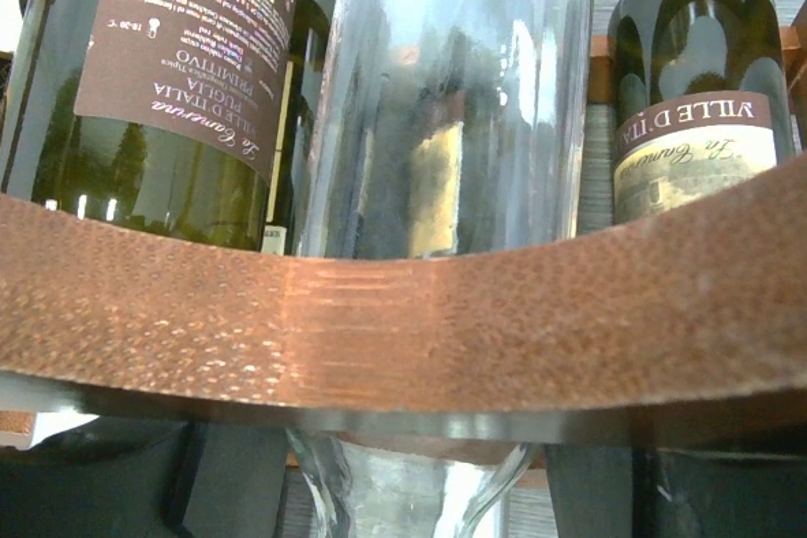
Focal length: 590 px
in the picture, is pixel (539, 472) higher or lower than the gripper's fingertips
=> lower
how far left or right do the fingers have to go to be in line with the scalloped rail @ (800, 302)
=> 3.2 cm to the right
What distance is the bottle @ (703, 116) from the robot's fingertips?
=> 16.7 cm
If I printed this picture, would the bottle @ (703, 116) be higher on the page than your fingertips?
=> yes
